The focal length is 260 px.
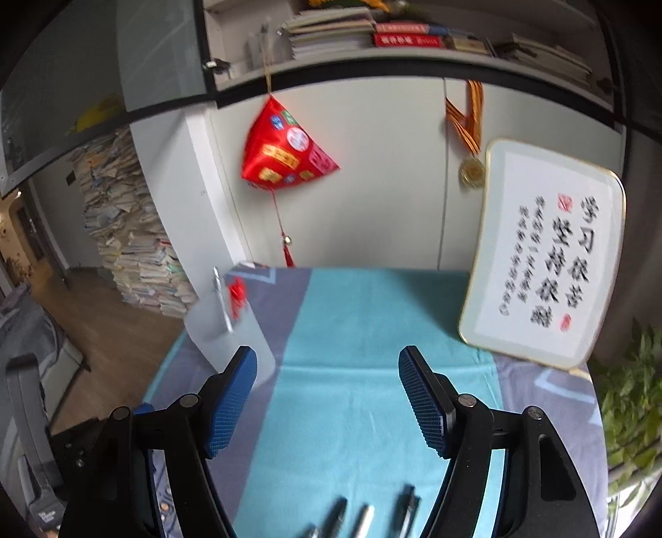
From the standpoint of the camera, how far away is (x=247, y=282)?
0.42m

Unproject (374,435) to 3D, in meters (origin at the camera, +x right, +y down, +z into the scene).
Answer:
(0.044, 0.147, 0.212)

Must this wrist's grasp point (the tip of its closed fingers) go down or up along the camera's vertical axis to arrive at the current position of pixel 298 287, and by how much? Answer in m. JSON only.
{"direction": "up", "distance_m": 0.030}

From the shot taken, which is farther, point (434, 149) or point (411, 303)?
point (434, 149)

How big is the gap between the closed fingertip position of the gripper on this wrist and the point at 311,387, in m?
0.16

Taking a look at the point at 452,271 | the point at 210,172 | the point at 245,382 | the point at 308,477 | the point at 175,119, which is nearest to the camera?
the point at 245,382

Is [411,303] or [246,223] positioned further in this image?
[246,223]

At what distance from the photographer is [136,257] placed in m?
0.97

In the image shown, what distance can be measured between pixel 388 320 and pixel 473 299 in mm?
114

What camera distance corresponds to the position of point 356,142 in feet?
1.53

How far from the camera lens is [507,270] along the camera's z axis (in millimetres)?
229

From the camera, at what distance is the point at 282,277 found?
0.42 metres

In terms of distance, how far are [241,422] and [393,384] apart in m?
0.17

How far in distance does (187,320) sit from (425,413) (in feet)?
0.78

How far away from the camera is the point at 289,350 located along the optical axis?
0.31 meters

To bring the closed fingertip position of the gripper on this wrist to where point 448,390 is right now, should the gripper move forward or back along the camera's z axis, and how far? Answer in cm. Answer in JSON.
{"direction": "back", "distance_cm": 5.2}

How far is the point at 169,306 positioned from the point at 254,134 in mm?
1087

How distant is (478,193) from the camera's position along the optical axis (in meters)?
0.46

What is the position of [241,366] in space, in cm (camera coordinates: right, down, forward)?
(-3.5, 3.3, 9.5)

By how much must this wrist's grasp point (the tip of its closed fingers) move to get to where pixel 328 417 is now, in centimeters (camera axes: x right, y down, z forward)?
(-0.2, 10.1, 10.4)

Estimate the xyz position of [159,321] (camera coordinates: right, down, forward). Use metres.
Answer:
(-0.920, 0.211, 1.153)

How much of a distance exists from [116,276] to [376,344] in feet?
5.22

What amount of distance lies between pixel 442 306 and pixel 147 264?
3.902 ft

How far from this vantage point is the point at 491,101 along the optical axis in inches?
12.96

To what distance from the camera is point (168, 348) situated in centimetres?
101.0

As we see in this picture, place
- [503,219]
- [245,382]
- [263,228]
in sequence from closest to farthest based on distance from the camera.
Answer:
[245,382] → [503,219] → [263,228]

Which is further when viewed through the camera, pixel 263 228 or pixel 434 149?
pixel 263 228
